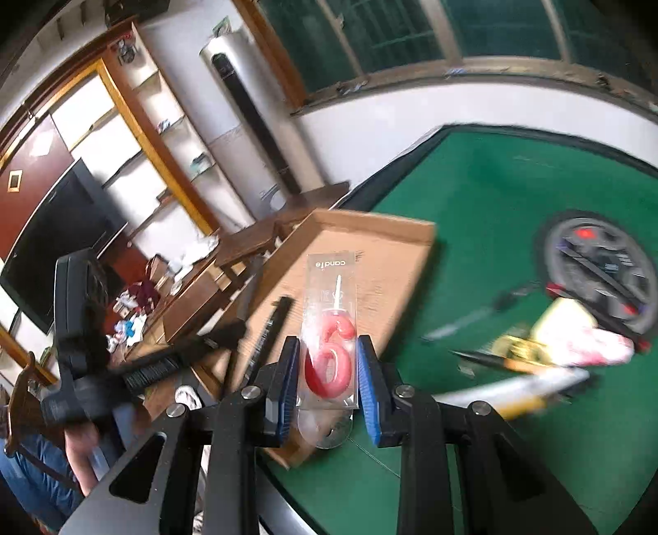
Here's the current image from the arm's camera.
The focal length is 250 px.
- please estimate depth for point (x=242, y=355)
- around 30.3 cm
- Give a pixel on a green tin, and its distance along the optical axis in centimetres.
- I can't see the green tin here.
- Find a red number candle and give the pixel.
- (x=329, y=329)
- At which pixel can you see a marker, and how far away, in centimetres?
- (x=272, y=325), 30.6 cm
